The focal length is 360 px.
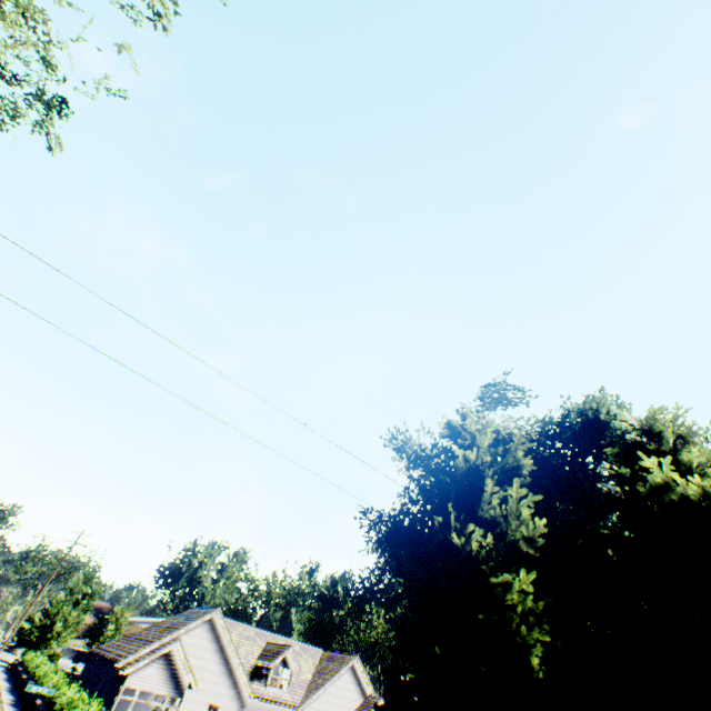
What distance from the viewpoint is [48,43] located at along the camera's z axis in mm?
13008

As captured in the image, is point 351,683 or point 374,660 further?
point 374,660

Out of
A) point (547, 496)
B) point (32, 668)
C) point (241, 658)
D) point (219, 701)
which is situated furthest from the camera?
point (32, 668)

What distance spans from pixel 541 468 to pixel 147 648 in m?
29.7

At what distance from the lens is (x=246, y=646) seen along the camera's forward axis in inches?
1242

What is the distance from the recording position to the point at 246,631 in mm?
33094

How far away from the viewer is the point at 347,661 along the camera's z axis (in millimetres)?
33438

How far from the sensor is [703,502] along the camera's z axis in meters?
4.97

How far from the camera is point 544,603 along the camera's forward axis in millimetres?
6270

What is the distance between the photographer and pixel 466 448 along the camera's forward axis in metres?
9.13

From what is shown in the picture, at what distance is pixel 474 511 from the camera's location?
841 cm

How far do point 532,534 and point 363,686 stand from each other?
38.3 meters

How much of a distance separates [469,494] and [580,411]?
5.53 m

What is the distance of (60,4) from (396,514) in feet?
60.3

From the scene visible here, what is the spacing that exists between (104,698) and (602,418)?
3311 centimetres

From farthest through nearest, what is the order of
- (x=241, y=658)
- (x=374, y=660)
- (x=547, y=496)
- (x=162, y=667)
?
1. (x=374, y=660)
2. (x=241, y=658)
3. (x=162, y=667)
4. (x=547, y=496)

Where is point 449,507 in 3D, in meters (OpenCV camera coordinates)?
(1.96, 3.17, 7.42)

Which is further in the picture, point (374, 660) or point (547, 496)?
point (374, 660)

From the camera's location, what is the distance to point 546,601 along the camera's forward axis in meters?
6.28

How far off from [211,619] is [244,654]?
569cm

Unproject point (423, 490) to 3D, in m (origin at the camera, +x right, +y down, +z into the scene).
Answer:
(1.79, 3.54, 9.31)

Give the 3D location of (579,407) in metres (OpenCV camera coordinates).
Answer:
(6.69, 1.54, 10.62)
